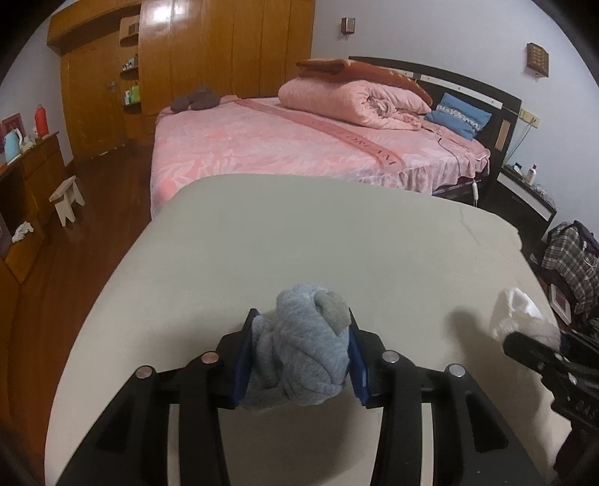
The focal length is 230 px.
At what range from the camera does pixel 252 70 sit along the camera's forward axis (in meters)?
2.162

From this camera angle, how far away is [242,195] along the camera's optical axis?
0.879 feet

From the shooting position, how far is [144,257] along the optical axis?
188 mm

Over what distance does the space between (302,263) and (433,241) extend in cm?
15.8

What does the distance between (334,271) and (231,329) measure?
97 mm

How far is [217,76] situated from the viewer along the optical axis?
2004 mm

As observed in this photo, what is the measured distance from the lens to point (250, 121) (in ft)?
2.685

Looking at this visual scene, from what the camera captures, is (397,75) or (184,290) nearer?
(184,290)

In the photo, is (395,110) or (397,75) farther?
(395,110)

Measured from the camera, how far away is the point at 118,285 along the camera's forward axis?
162mm

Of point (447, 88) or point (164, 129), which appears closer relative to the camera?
point (164, 129)

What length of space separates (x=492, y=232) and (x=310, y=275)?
1.024ft

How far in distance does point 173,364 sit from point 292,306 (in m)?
0.105

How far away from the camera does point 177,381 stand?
0.209 feet

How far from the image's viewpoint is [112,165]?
70.30 inches

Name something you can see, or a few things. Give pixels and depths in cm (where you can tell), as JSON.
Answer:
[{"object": "white bag", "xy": [517, 314]}, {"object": "beige tabletop", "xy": [336, 232], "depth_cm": 23.1}, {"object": "small stool", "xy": [67, 198]}, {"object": "balled-up grey-blue sock", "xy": [299, 351], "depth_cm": 7.8}, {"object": "pink bed", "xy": [299, 145], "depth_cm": 60.6}, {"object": "wooden wardrobe", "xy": [187, 56]}]

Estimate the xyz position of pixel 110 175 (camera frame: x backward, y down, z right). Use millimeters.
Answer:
(-1593, -783, -1878)

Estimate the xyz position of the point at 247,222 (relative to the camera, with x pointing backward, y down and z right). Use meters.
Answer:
(-0.234, -0.034, -0.054)
